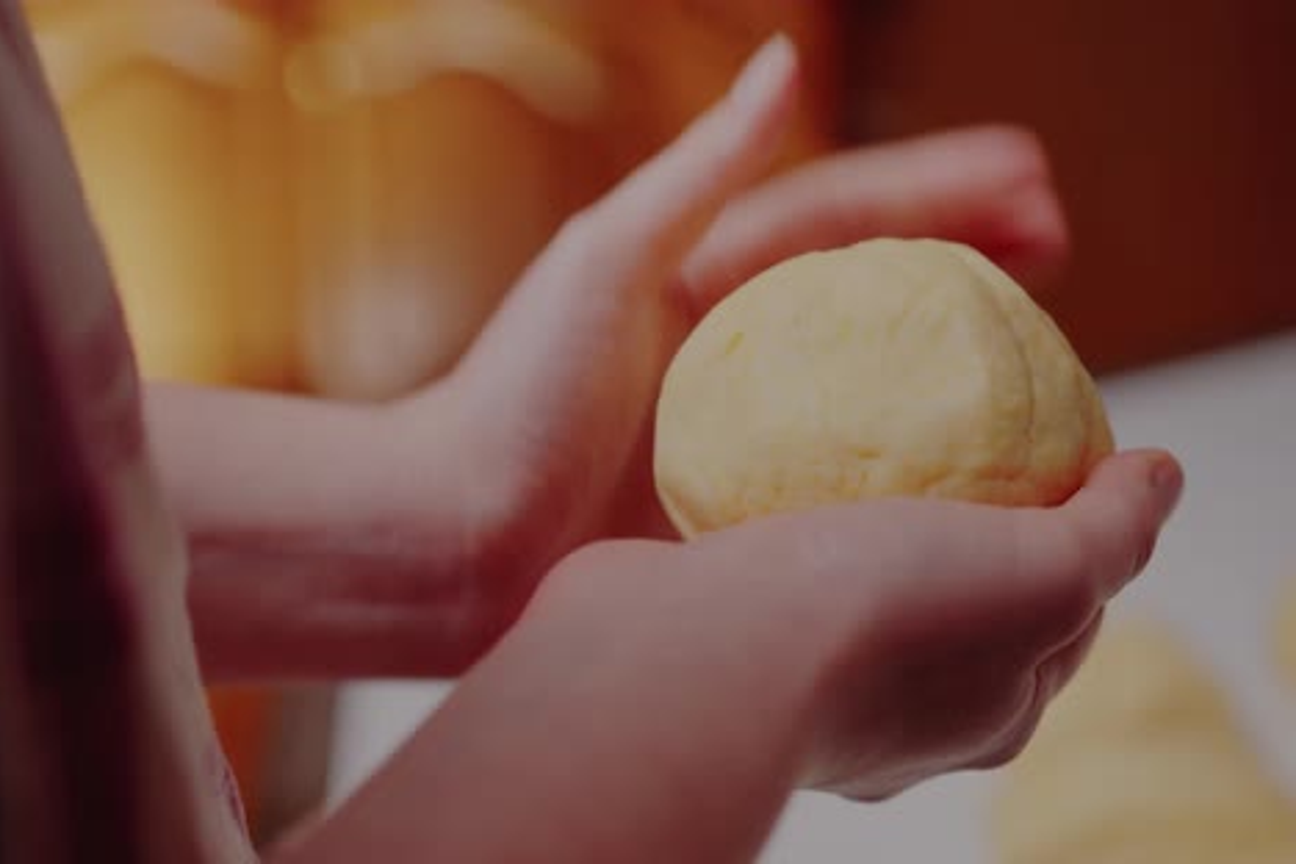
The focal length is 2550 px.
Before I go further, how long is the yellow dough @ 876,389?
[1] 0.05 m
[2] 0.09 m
2
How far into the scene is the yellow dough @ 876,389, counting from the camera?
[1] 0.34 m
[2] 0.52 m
2
